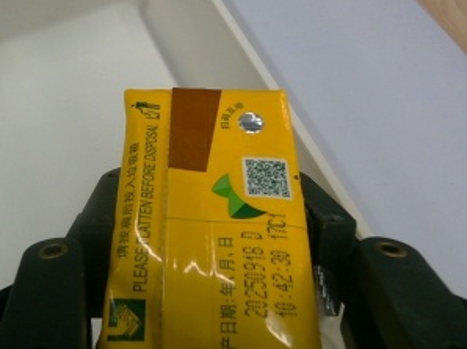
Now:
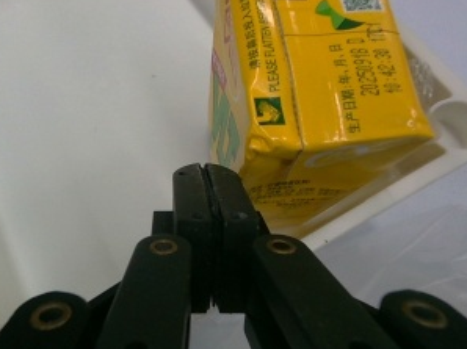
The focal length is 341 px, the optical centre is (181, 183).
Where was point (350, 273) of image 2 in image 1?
out of view
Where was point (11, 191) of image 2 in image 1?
out of view
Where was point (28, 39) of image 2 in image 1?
[32, 118]
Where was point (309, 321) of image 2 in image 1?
on the gripper
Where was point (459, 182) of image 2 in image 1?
hidden
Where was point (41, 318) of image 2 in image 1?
on the gripper
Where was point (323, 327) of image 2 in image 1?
on the gripper
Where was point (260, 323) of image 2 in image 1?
on the gripper
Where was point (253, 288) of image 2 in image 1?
on the gripper
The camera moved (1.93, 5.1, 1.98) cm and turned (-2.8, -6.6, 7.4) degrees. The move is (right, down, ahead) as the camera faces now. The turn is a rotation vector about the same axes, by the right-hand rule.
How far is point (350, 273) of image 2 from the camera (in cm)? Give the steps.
Match in image 1: out of view, so can't triangulate
Depth by eye ≈ 15.8 cm
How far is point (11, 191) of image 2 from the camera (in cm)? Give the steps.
Match in image 1: out of view, so can't triangulate
Depth by eye ≈ 19.8 cm
